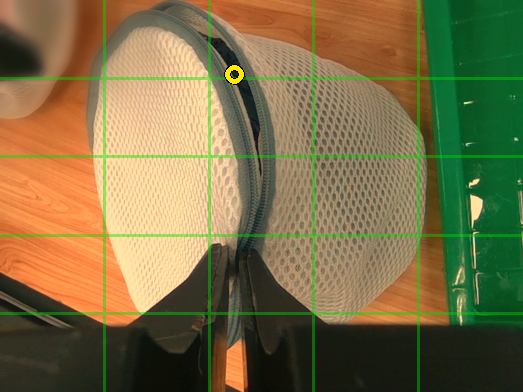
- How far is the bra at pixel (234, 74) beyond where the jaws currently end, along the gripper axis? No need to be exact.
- 53 millimeters
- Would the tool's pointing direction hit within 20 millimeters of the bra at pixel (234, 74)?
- no
